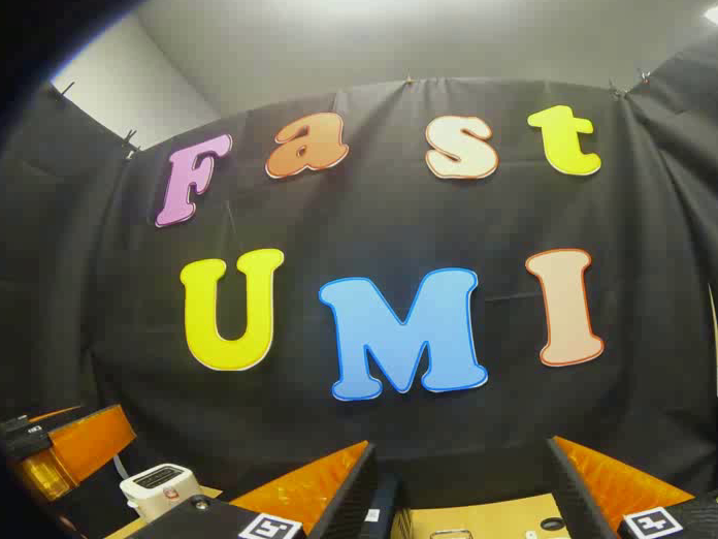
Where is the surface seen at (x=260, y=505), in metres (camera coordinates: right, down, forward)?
(-0.041, 0.084, 0.080)

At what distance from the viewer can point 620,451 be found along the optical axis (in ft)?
1.594

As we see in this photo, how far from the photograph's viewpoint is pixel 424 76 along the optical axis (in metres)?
0.886

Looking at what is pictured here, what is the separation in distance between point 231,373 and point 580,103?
1.281 m

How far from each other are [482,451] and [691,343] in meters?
0.592

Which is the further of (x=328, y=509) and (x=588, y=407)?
(x=588, y=407)

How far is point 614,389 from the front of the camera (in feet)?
1.787

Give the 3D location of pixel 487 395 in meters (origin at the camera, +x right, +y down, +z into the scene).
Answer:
(0.267, 0.309, 0.620)

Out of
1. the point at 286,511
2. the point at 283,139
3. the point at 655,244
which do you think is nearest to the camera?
the point at 286,511

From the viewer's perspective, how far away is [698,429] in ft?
1.200

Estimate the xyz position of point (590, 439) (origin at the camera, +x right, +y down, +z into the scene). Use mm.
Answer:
(519, 452, 530)

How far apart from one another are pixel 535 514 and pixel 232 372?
800 millimetres

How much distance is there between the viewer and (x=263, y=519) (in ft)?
0.213

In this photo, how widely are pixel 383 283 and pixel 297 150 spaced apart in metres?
0.479

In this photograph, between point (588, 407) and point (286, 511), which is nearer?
point (286, 511)

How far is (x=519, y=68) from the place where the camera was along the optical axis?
82.6 cm

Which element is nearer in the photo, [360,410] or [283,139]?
[360,410]

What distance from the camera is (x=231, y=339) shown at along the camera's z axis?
0.764 m

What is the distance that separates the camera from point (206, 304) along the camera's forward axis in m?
0.793

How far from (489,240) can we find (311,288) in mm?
418

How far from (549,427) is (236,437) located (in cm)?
78.0

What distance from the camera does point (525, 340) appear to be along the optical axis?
62.7 cm

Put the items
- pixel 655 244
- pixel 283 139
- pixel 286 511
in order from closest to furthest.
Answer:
pixel 286 511 → pixel 655 244 → pixel 283 139
